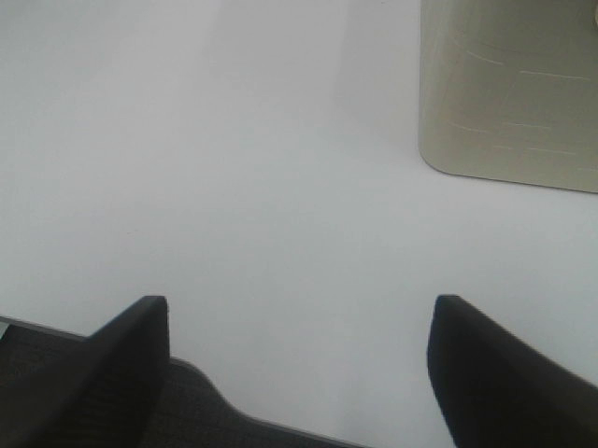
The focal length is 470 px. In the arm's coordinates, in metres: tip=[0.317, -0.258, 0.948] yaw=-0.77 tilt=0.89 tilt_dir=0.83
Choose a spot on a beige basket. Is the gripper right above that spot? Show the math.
Beige basket: pixel (509, 89)
Where the gripper would land: (303, 422)
Error right in the picture ≈ 0.145 m
Error up in the picture ≈ 0.201 m
Picture right, in the arm's axes = (cos(yaw), sin(yaw)) = (cos(-0.77), sin(-0.77)) = (0.718, -0.696)
Picture up, in the arm's axes = (-sin(yaw), cos(yaw)) = (0.696, 0.718)
Move = error right * picture right + error up * picture up = 0.145 * (0.718, -0.696) + 0.201 * (0.696, 0.718) = (0.244, 0.043) m
New position = tip + move = (0.317, -0.258) + (0.244, 0.043) = (0.561, -0.215) m
Distance to move = sqrt(0.244^2 + 0.043^2) = 0.248 m
Lined up (within 0.02 m)? 0.248 >= 0.02, so no
